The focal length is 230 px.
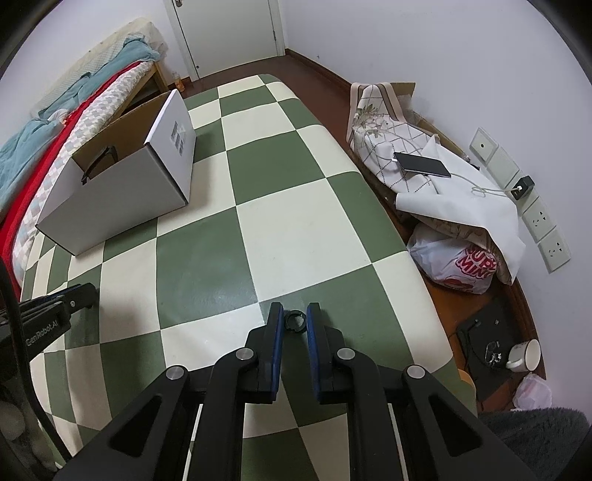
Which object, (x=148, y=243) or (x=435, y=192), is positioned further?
(x=435, y=192)

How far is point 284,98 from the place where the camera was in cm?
25.8

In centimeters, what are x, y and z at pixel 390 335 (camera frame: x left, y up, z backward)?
(-5.7, -5.0, -12.0)

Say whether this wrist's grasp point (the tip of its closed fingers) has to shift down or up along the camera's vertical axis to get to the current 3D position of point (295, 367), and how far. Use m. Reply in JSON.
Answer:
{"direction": "down", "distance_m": 0.030}

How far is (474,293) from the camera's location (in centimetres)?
51.2

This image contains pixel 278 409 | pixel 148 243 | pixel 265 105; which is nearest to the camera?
pixel 278 409

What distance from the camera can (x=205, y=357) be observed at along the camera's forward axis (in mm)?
125

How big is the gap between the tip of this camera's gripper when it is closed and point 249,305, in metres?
0.031

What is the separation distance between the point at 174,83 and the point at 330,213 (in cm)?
227.7

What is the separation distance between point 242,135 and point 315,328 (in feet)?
0.709

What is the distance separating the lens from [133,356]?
4.94 inches

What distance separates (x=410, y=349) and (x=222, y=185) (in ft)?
0.631

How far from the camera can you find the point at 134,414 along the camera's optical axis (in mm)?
40

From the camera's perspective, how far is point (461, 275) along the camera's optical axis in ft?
1.435

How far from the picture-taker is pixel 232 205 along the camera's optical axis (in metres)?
0.176

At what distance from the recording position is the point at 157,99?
0.177 m

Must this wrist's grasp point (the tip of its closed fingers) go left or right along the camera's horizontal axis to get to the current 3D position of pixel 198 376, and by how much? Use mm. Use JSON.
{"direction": "left", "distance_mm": 35}

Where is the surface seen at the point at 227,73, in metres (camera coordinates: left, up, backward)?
(0.612, 1.609, -1.532)

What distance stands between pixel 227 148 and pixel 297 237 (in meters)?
0.134

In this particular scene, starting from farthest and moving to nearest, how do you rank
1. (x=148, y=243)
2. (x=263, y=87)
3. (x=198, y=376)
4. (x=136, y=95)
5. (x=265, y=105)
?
(x=136, y=95), (x=263, y=87), (x=265, y=105), (x=148, y=243), (x=198, y=376)

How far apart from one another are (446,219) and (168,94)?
0.513m

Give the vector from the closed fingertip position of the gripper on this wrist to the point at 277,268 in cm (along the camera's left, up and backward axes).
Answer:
(1.3, 2.5, -1.9)

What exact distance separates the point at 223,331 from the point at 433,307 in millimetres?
136

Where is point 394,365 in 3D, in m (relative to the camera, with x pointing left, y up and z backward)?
(-0.058, -0.066, -0.112)

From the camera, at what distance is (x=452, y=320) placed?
50.3 centimetres

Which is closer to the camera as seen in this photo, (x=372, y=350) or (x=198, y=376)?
(x=198, y=376)

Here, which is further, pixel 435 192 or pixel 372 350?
pixel 435 192
